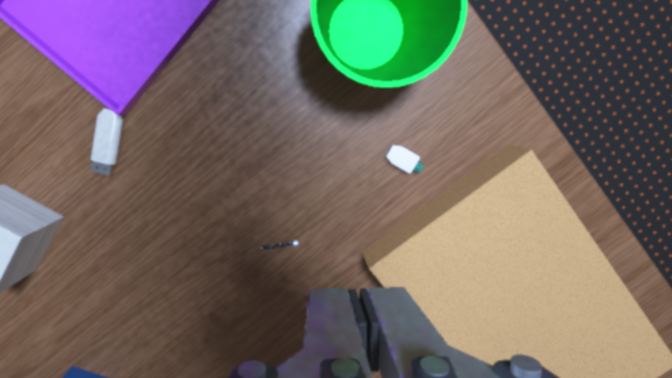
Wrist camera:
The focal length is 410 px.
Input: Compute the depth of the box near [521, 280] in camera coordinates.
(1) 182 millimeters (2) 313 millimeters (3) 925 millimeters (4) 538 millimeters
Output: 2
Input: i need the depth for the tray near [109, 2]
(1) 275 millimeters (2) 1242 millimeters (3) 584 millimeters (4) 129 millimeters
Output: 1
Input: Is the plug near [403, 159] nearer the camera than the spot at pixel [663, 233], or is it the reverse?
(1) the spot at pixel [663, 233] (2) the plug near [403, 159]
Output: 2
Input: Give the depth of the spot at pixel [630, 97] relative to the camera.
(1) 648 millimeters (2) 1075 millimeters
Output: 2
